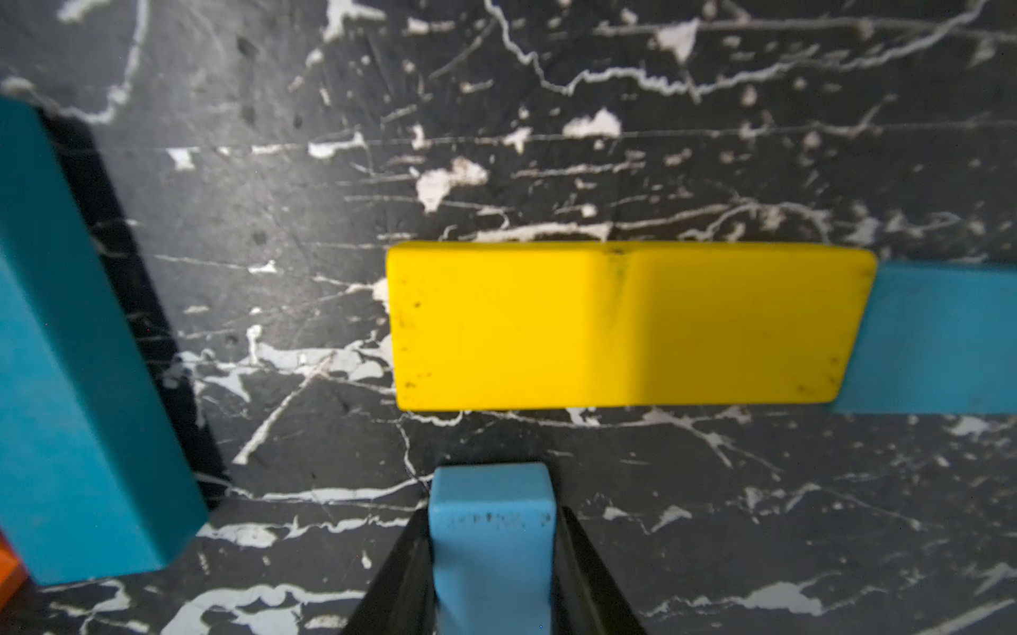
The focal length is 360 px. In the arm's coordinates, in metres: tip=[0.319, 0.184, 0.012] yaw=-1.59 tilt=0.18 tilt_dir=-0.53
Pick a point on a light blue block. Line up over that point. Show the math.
Light blue block: pixel (492, 508)
Spot straight below the gripper: (498, 524)
Gap right in the image ≈ -0.003 m
Gap up in the image ≈ 0.020 m
Image right, in the arm's axes = (cos(yaw), sin(yaw)) = (cos(-1.59), sin(-1.59)) = (-0.019, -1.000)
Image up, in the arm's axes = (-sin(yaw), cos(yaw)) = (1.000, -0.019)
Move = gap right × image right + gap up × image up = -0.003 × (-0.019, -1.000) + 0.020 × (1.000, -0.019) = (0.020, 0.003) m
Goal = tip + move = (0.319, 0.184) + (0.020, 0.003) = (0.339, 0.187) m
Length of the move = √(0.020² + 0.003²) = 0.02022 m
Lined up before moving (within 0.02 m)? 0.02022 ≥ 0.02, so no
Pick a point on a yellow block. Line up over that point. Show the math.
Yellow block: pixel (534, 325)
Spot straight below the gripper: (498, 524)
Gap right in the image ≈ 0.005 m
Gap up in the image ≈ 0.057 m
Image right, in the arm's axes = (cos(yaw), sin(yaw)) = (cos(-1.59), sin(-1.59)) = (-0.019, -1.000)
Image up, in the arm's axes = (-sin(yaw), cos(yaw)) = (1.000, -0.019)
Move = gap right × image right + gap up × image up = 0.005 × (-0.019, -1.000) + 0.057 × (1.000, -0.019) = (0.057, -0.006) m
Goal = tip + move = (0.319, 0.184) + (0.057, -0.006) = (0.376, 0.178) m
Length of the move = √(0.057² + (-0.006)²) = 0.057 m
Lined up before moving (within 0.02 m)? 0.057 ≥ 0.02, so no
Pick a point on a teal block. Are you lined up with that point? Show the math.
Teal block: pixel (104, 510)
Spot straight below the gripper: (498, 524)
Gap right in the image ≈ -0.083 m
Gap up in the image ≈ 0.019 m
Image right, in the arm's axes = (cos(yaw), sin(yaw)) = (cos(-1.59), sin(-1.59)) = (-0.019, -1.000)
Image up, in the arm's axes = (-sin(yaw), cos(yaw)) = (1.000, -0.019)
Move = gap right × image right + gap up × image up = -0.083 × (-0.019, -1.000) + 0.019 × (1.000, -0.019) = (0.021, 0.083) m
Goal = tip + move = (0.319, 0.184) + (0.021, 0.083) = (0.340, 0.267) m
Length of the move = √(0.021² + 0.083²) = 0.086 m
Lined up (within 0.02 m)? 0.086 ≥ 0.02, so no
